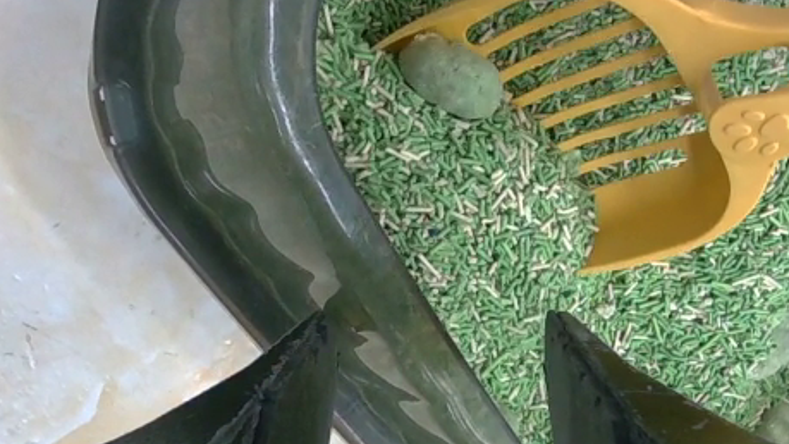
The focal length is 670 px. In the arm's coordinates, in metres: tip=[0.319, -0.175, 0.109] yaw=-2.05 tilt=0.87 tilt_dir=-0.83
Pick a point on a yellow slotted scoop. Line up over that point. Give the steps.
Yellow slotted scoop: at (657, 215)
Where the gripper would land: (442, 330)
Offset right in the image: about 0.092 m
Offset up in the image: about 0.023 m
Image right, in the arm's axes = (cos(yaw), sin(yaw)) = (cos(-2.05), sin(-2.05)) = (-0.461, -0.887)
Image up, in the arm's axes = (-sin(yaw), cos(yaw)) = (0.887, -0.461)
Move = offset right * image right + offset up * image up = 0.092 * (-0.461, -0.887) + 0.023 * (0.887, -0.461) = (-0.022, -0.092) m
Goal = tip + move = (0.319, -0.175) + (-0.022, -0.092) = (0.297, -0.267) m
Distance to move = sqrt((-0.022)^2 + (-0.092)^2) = 0.095 m
Lined up before moving (within 0.02 m)? 0.095 >= 0.02, so no
